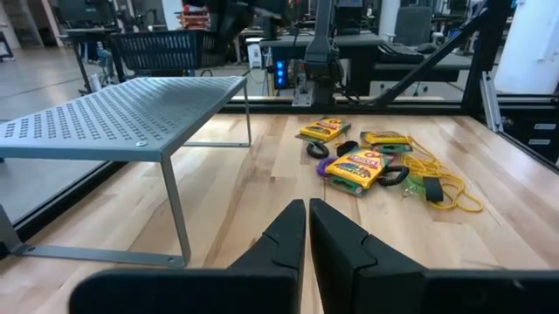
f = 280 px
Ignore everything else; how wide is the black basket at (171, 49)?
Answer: About 5.1 centimeters.
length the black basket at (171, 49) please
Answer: About 14.9 centimeters.
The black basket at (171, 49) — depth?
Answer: About 39.2 centimeters.
